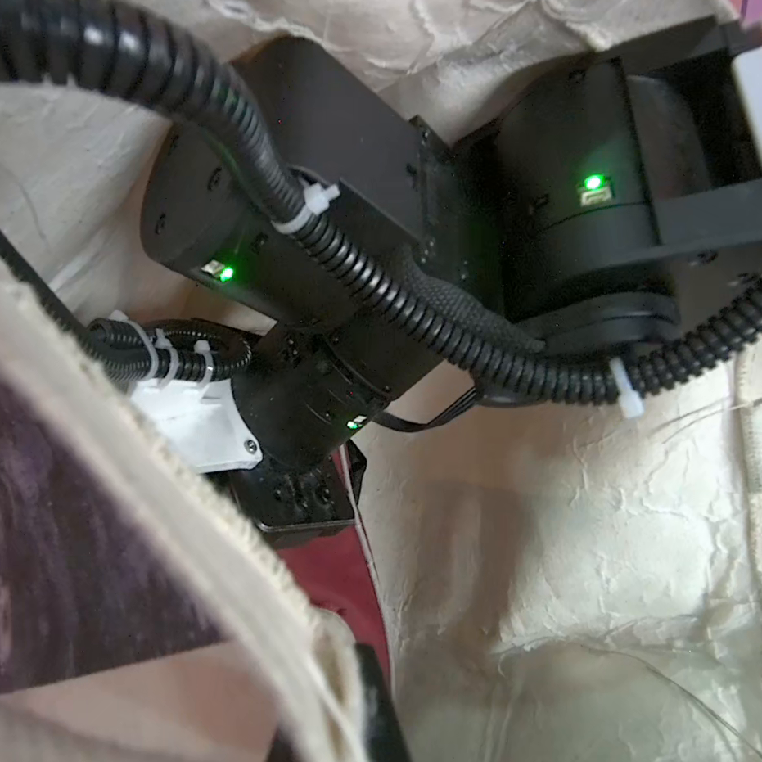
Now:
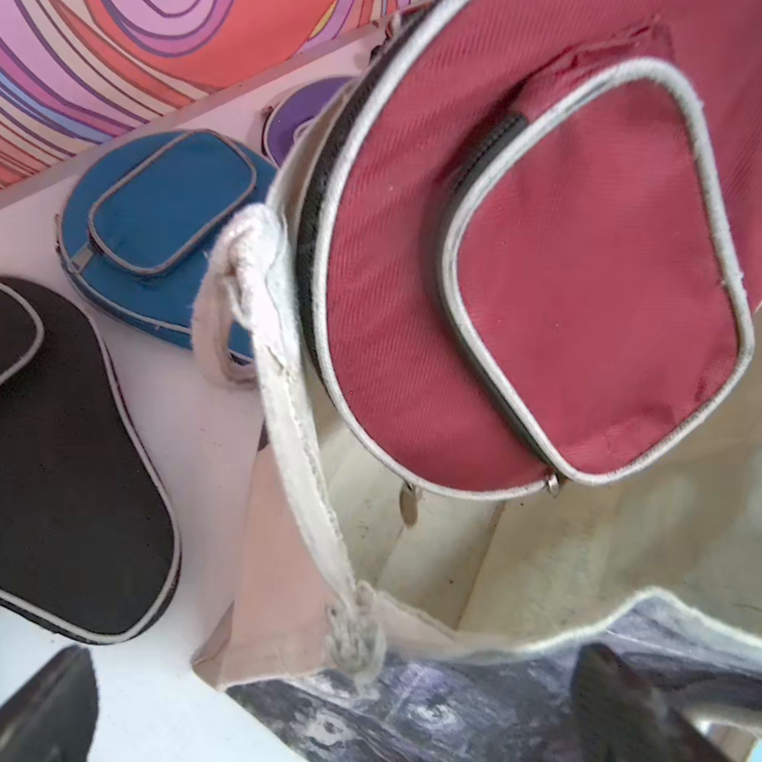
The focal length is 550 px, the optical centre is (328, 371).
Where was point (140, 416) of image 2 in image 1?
out of view
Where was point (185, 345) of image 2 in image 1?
out of view
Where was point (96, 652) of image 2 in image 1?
out of view
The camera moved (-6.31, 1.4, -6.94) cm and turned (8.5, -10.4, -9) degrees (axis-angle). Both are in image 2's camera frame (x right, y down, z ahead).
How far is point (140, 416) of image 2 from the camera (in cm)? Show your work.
In image 1: out of view, so can't triangulate
Depth by eye: about 42.8 cm
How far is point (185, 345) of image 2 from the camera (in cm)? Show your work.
In image 1: out of view, so can't triangulate
Depth by eye: about 45.3 cm
